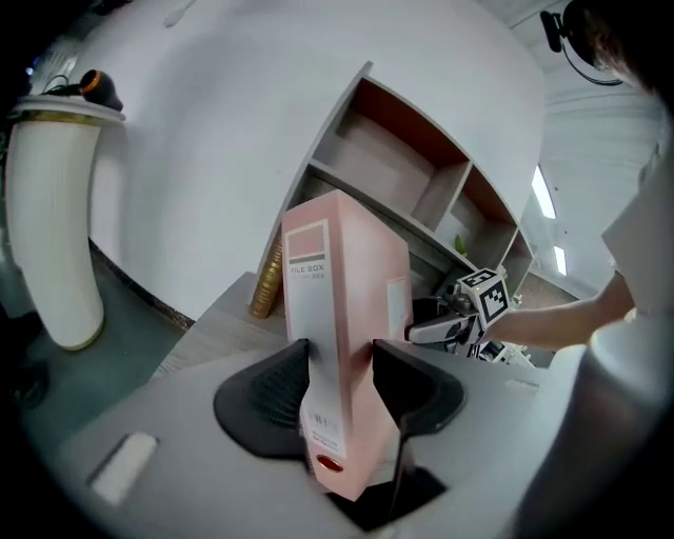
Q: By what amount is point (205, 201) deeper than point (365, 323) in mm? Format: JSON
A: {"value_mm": 263}
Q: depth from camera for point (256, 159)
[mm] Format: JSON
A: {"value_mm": 344}
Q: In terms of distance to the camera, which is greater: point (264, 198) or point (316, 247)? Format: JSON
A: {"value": "point (264, 198)"}
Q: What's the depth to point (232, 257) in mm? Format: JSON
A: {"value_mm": 426}
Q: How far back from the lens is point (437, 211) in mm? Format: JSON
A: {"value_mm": 332}
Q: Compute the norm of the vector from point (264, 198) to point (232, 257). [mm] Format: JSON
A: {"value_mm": 203}
